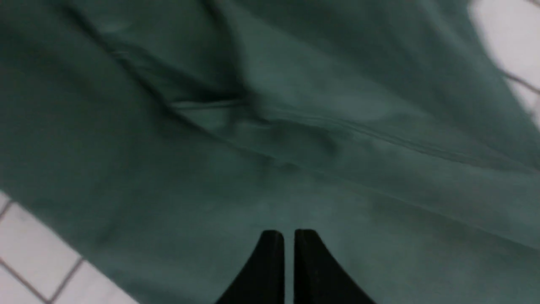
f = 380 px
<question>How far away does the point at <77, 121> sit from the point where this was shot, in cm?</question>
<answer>20.6 cm</answer>
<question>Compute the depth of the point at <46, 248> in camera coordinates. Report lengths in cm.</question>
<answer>19.1 cm</answer>
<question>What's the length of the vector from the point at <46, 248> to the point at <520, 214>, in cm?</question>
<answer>24.4 cm</answer>
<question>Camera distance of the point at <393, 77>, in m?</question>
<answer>0.210 m</answer>
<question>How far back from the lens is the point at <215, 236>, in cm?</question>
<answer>20.5 cm</answer>
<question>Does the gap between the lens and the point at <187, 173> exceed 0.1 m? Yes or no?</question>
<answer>yes</answer>
